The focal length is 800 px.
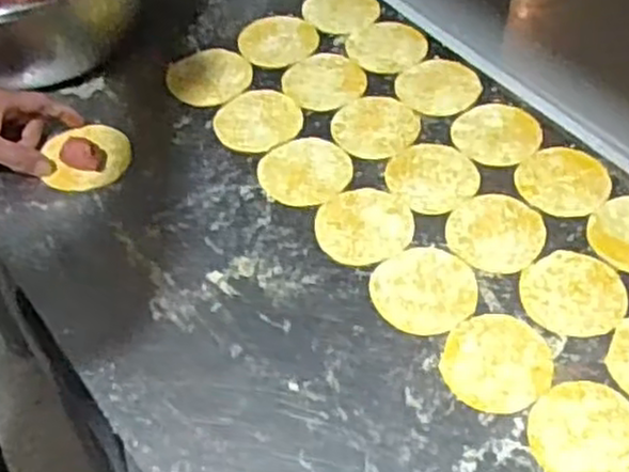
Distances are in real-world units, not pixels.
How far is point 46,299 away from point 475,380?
34.0 cm

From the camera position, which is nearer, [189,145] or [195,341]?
[195,341]

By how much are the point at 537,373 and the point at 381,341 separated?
0.12m

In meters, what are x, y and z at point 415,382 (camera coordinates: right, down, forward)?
(0.075, 0.109, 0.590)

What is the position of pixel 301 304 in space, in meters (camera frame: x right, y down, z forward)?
(-0.010, 0.055, 0.639)

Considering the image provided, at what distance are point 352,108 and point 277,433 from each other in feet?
1.12

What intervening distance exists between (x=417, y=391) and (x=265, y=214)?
21.1 centimetres

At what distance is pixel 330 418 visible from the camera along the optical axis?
22.61 inches

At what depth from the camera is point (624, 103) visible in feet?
2.62

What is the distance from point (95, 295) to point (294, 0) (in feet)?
1.44

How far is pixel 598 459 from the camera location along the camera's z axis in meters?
0.55

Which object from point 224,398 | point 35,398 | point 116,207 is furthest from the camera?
point 35,398

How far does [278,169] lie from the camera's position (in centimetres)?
73.3

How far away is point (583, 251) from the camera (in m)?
0.66

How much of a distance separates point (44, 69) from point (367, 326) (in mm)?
403

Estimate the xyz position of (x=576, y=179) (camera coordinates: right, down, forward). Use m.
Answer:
(0.236, -0.050, 0.705)

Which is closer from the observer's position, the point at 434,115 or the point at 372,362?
the point at 372,362

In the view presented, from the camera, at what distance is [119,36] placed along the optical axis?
79.8 centimetres

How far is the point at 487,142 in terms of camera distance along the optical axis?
74.2cm

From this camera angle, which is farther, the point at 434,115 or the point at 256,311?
the point at 434,115

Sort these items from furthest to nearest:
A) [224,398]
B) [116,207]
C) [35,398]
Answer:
[35,398], [116,207], [224,398]

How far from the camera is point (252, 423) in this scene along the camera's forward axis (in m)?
0.58

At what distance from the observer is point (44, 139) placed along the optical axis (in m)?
0.76
